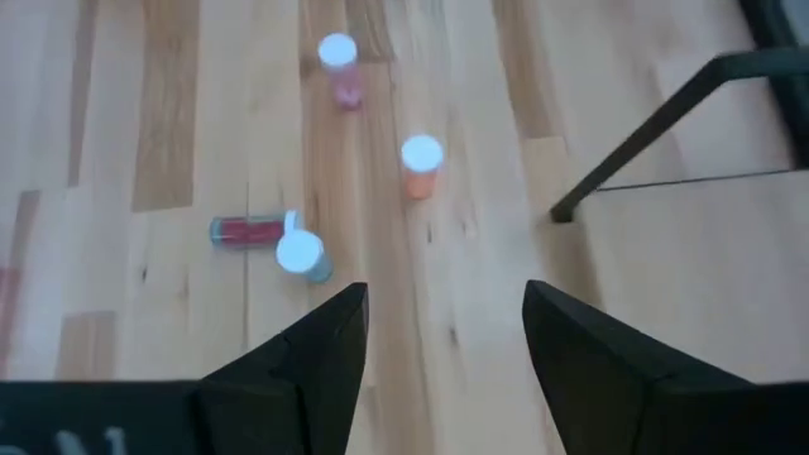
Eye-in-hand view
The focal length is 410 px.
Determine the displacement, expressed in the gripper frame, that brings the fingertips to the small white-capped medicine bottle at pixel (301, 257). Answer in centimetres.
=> left 7.5, down 4.6 and forward 12.8
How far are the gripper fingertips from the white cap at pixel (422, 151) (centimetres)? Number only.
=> 17.0
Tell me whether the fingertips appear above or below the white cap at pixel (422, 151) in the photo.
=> below
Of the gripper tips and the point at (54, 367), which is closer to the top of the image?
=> the gripper tips
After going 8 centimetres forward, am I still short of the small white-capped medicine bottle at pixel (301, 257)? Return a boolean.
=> true
